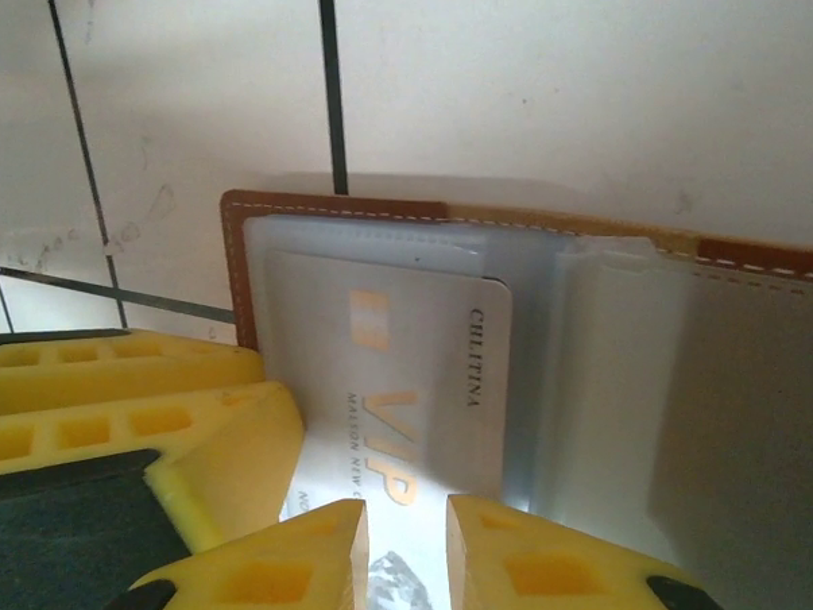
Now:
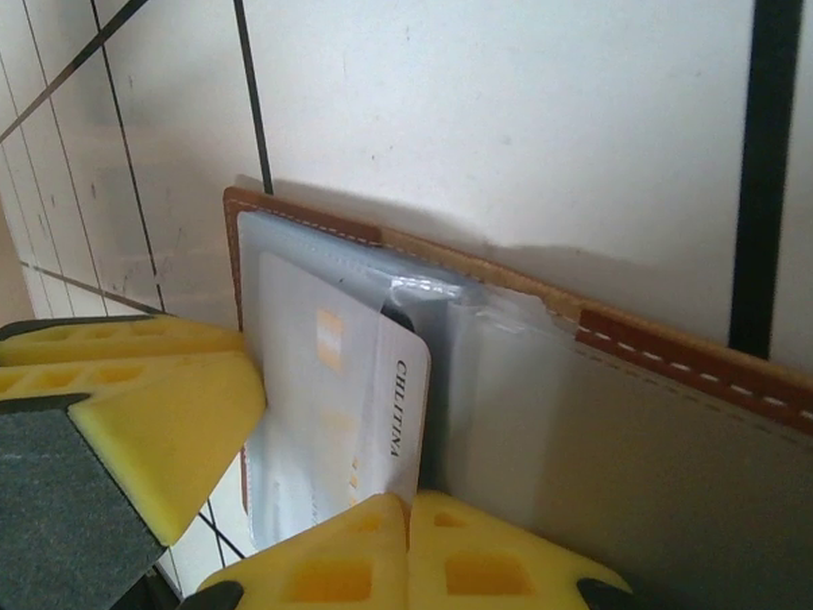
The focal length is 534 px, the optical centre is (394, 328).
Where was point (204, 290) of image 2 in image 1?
[196, 260]
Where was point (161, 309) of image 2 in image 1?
[110, 286]
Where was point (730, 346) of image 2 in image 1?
out of view
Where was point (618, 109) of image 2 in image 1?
out of view
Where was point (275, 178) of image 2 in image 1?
[347, 128]
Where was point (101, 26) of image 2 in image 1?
out of view
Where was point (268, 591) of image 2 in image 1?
on the gripper
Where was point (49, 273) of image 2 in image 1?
out of view
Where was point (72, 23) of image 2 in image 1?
out of view
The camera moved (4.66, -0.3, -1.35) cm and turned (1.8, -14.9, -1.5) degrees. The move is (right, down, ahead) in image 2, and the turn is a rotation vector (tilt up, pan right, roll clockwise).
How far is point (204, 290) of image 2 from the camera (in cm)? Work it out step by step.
Match in image 1: (196, 260)
Lens distortion: small
Without the rotation = (196, 260) rotated by (-1.8, 14.9, 1.5) degrees = (345, 277)
Shift in x = 345 - 204 = 141 px
Pixels from centre = 345 - 394 = -49 px
Depth = (focal length · move right - pixels from centre · move ahead) / shift = (534 · 4.66 - (-49) · (-1.35)) / 141 = (2488.44 - 66.15) / 141 = 2422.29 / 141 = 17.2 cm
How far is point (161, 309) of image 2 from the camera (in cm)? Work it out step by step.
Match in image 1: (110, 286)
Lens distortion: small
Without the rotation = (110, 286) rotated by (-1.8, 14.9, 1.5) degrees = (271, 301)
Shift in x = 271 - 161 = 110 px
Pixels from centre = 271 - 394 = -123 px
Depth = (focal length · move right - pixels from centre · move ahead) / shift = (534 · 4.66 - (-123) · (-1.35)) / 110 = (2488.44 - 166.05) / 110 = 2322.39 / 110 = 21.1 cm
